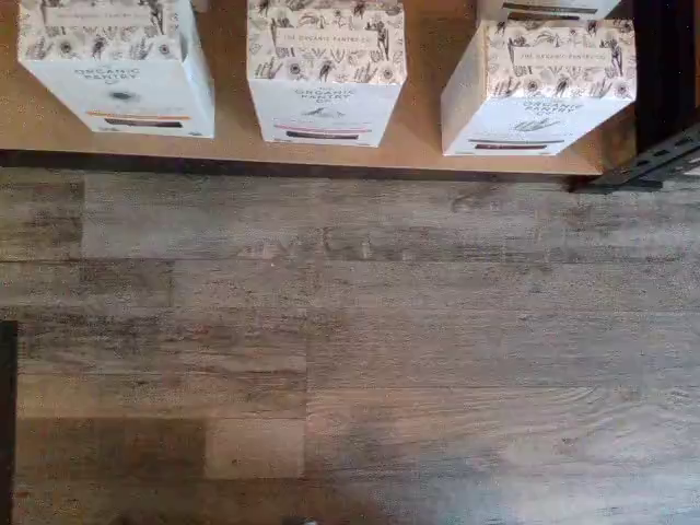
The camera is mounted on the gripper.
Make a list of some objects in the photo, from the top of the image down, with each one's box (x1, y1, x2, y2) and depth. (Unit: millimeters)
1. white patterned box: [247, 0, 407, 147]; 504 mm
2. white patterned box: [18, 0, 214, 138]; 503 mm
3. white patterned box: [442, 21, 637, 155]; 512 mm

